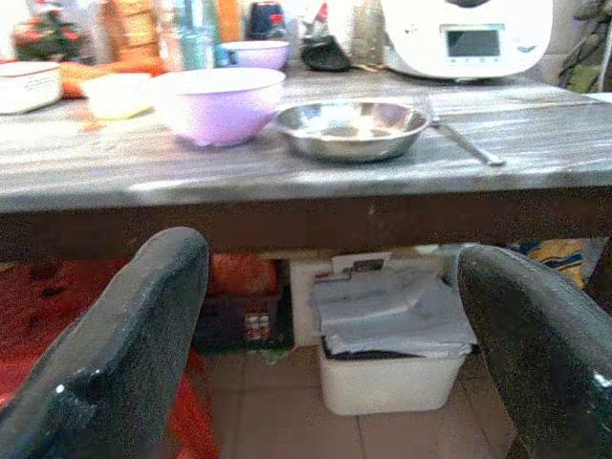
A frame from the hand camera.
**Tell me whether the spot at (380, 443) is closer to the camera than the spot at (268, 98).
A: Yes
B: No**
B

**camera to the spot at (223, 51) longer than camera to the spot at (442, 180)?
A: Yes
B: No**
A

**I'd like the distance from the camera to the spot at (261, 205).
A: 0.349 m
B: 0.184 m**
A

**How far do you reckon the spot at (551, 387) is from the spot at (380, 443)?
A: 0.928 m
B: 0.234 m
C: 0.466 m
D: 0.117 m**
A

